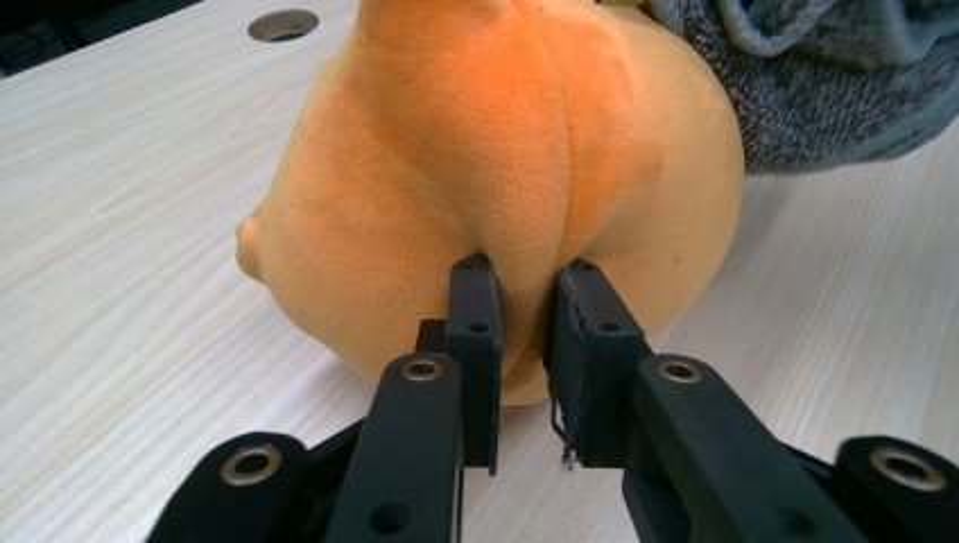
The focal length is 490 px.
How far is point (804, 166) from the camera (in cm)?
15.3
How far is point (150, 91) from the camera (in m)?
0.297
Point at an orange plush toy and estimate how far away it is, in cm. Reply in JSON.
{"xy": [496, 168], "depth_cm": 10.6}
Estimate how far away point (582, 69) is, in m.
0.110
